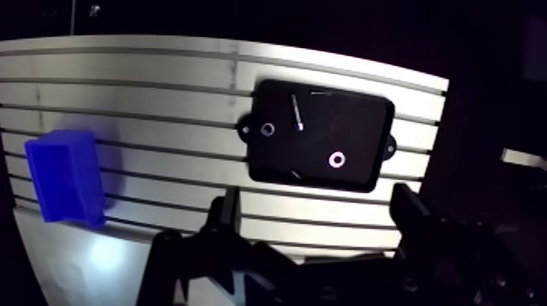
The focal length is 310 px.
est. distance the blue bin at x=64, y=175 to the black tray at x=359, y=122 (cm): 50.6
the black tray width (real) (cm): 15.1
